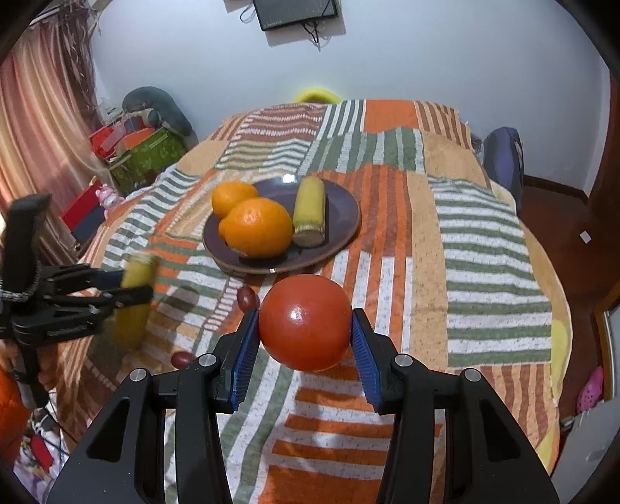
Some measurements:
1. Need to know if the surface at (384, 161) is further from the camera than the striped patchwork cloth @ (484, 232). Reply YES or NO.
YES
2. Is the gap between the camera and the red tomato @ (305, 322) smaller than 0.07 m? Reply YES or NO.
NO
3. need distance the plate @ (341, 209) to the striped patchwork cloth @ (484, 232)
Report lengths in metres.
0.179 m
4. How much distance lies between the surface at (395, 212) and the red tomato @ (305, 322), point to point? Report lengths in metres.
0.210 m
5. How far does the camera sit from the surface at (183, 261)? Report lengths in metres.
0.288 m
